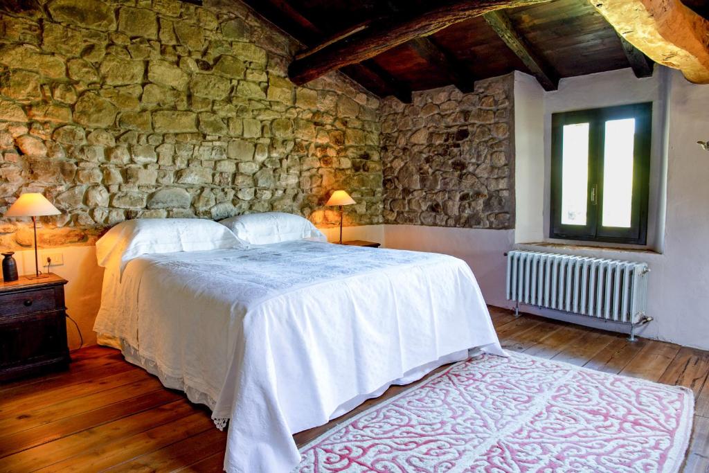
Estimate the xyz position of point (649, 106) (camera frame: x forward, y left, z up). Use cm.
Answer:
(388, -259, 114)

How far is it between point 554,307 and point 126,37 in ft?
14.2

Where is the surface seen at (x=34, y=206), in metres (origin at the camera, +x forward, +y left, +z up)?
(2.88, 2.09, 0.20)

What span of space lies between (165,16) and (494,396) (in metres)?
3.90

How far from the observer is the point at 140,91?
3.63 m

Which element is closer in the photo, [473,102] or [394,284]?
[394,284]

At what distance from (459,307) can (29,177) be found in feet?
10.4

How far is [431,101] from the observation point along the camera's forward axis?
4.99m

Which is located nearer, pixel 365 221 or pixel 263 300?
pixel 263 300

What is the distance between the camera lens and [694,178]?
3.39m

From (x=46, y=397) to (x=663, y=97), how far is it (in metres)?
5.08

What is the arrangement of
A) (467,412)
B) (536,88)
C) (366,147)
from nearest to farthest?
(467,412) < (536,88) < (366,147)

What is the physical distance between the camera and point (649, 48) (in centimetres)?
270

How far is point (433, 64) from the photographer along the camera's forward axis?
432 centimetres

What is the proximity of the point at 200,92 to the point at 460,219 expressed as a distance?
2912 millimetres

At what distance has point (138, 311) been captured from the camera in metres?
2.82

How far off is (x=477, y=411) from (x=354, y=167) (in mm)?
3449

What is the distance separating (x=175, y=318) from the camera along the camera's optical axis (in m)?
2.42

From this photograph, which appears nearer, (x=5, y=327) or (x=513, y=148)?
(x=5, y=327)

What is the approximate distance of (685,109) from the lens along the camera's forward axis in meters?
3.41

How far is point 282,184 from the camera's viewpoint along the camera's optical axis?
15.1 feet

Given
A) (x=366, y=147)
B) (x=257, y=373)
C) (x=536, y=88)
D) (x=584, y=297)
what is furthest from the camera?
(x=366, y=147)

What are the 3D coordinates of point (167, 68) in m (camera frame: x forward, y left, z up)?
(3.77, 1.60, 1.44)
